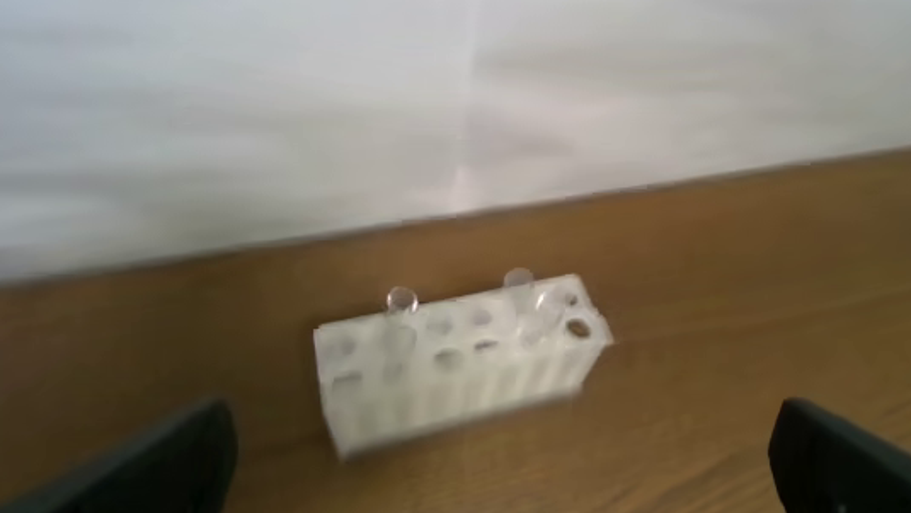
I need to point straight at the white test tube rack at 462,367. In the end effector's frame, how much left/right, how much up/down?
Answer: It's 29 millimeters left and 149 millimeters down in the gripper's frame.
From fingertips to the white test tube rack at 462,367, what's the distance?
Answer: 244 millimeters from the fingertips.
